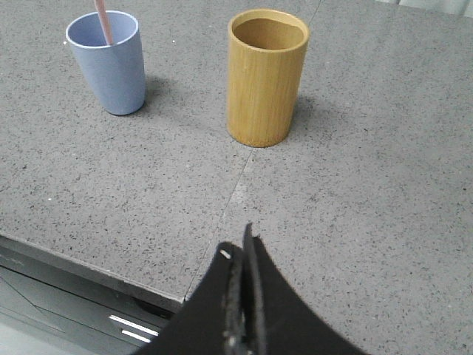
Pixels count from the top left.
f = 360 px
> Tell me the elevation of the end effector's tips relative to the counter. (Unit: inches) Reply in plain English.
The fingertips are 8.2 inches off the counter.
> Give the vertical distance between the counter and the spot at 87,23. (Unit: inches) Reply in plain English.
The spot at 87,23 is 3.9 inches above the counter.
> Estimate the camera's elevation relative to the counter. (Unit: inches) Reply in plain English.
The lens's height over the counter is 12.5 inches.
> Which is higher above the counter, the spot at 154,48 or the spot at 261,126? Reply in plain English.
Of the spot at 154,48 and the spot at 261,126, the spot at 261,126 is higher.
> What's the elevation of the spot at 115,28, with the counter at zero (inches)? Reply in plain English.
Relative to the counter, the height of the spot at 115,28 is 3.4 inches.
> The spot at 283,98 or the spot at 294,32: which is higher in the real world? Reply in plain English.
The one that's higher is the spot at 294,32.
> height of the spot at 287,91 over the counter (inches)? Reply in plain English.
Relative to the counter, the height of the spot at 287,91 is 3.2 inches.
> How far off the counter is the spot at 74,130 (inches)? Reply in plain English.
Measured up from the counter, the spot at 74,130 is at 0.0 inches.
